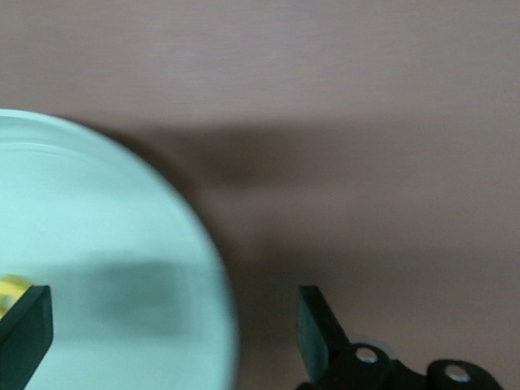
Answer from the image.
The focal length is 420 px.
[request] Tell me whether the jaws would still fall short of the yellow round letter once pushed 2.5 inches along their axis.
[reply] no
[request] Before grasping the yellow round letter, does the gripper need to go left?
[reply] yes
